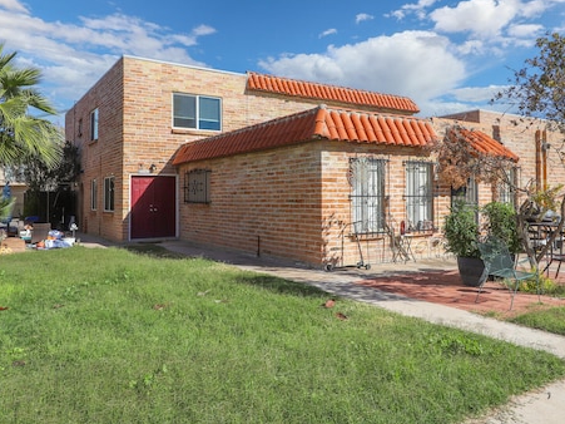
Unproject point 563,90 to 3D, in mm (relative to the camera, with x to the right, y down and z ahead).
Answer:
(3991, -1721, 5888)

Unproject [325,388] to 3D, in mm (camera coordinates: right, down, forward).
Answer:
(323, 1314, 3279)

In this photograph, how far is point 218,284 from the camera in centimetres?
715

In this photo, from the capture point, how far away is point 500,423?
287cm

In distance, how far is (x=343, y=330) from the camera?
4.66 meters

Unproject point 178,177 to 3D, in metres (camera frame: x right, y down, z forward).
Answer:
(-3.62, -1.23, 15.35)

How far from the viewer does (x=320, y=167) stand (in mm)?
8709

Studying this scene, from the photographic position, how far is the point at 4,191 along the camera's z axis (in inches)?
816

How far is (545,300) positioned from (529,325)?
1.57 m

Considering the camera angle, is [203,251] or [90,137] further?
[90,137]

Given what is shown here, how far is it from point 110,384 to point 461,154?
6.51 meters

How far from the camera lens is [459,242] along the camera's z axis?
23.7 feet

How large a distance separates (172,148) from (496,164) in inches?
441

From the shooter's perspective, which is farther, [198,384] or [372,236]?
[372,236]

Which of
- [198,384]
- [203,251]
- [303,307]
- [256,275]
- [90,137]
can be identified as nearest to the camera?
[198,384]

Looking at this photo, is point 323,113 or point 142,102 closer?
point 323,113

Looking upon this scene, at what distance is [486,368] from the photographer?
362cm

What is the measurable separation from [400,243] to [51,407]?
8.08m

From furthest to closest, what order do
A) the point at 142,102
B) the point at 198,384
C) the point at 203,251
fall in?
the point at 142,102, the point at 203,251, the point at 198,384

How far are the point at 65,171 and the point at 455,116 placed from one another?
19276 millimetres

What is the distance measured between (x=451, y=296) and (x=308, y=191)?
366 centimetres

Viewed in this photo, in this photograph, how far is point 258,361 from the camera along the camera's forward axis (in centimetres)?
380

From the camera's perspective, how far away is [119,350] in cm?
419
